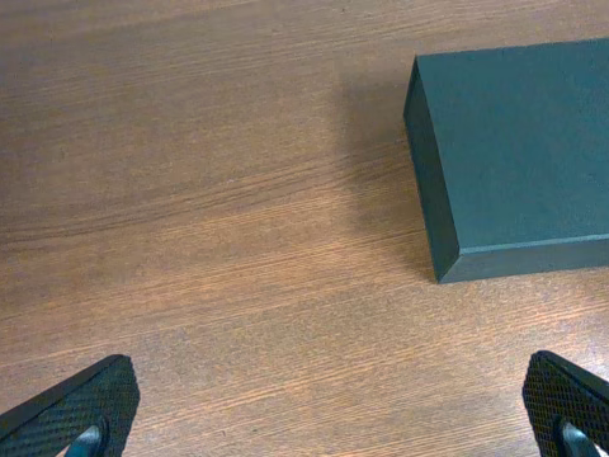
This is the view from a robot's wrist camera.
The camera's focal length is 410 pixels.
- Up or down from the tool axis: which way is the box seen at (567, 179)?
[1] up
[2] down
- 2
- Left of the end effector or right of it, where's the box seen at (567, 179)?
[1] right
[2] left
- 1
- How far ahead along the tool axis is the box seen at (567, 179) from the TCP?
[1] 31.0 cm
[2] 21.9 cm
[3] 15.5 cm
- 2
